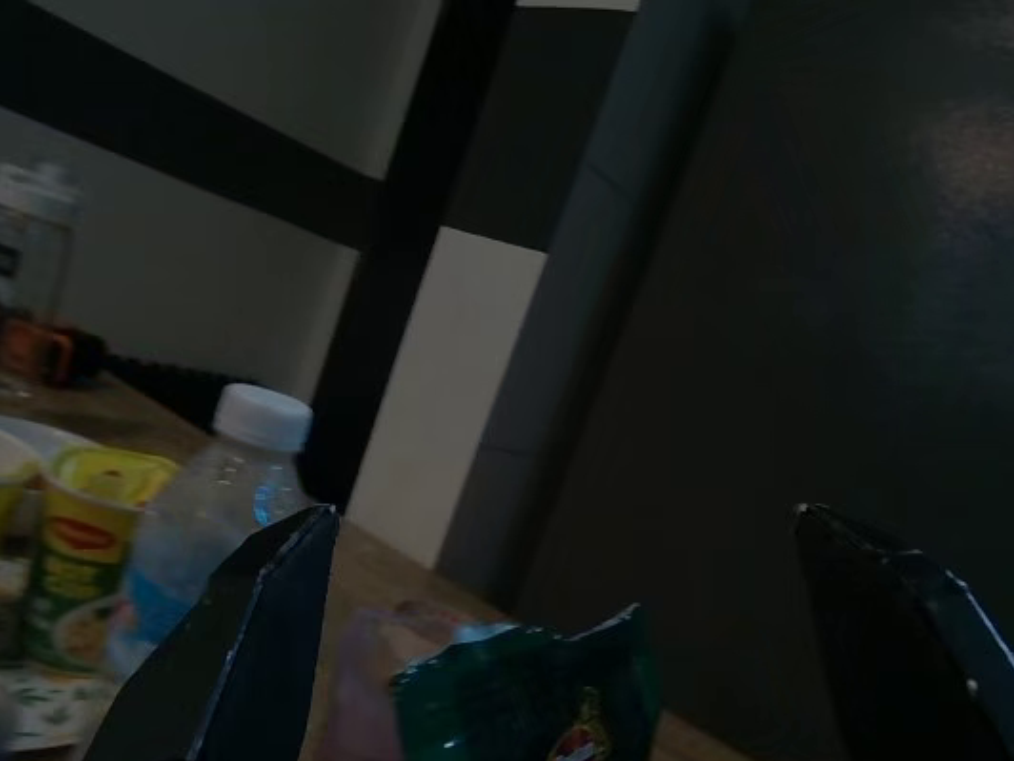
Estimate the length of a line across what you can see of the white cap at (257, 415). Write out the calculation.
Physical span ≈ 3.1 cm
Edges: (220, 403), (308, 433)
Apparent span = √((308 - 220)² + (433 - 403)²) = 93 px
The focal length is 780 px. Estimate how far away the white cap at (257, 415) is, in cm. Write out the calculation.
Distance = focal length · physical span / apparent span = 780 · 3.1 / 93 = 26.0 cm
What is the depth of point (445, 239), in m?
0.762
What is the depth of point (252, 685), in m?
0.075
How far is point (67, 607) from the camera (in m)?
0.373
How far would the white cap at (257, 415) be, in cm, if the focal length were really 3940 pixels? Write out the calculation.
Distance = focal length · physical span / apparent span = 3940 · 3.1 / 93 = 131.3 cm
